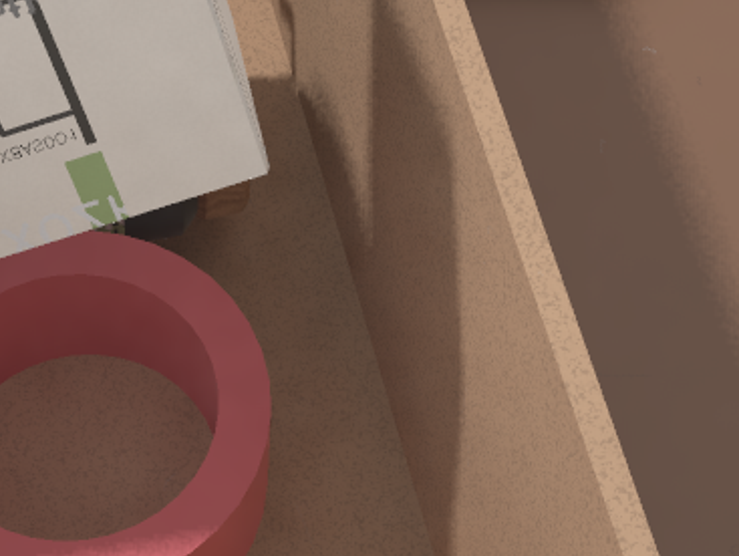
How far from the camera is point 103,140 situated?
35.1 centimetres

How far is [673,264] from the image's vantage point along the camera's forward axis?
0.556 metres

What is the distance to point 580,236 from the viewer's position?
0.559 meters

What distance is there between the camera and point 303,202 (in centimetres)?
55.4

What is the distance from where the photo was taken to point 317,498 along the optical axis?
0.507 m
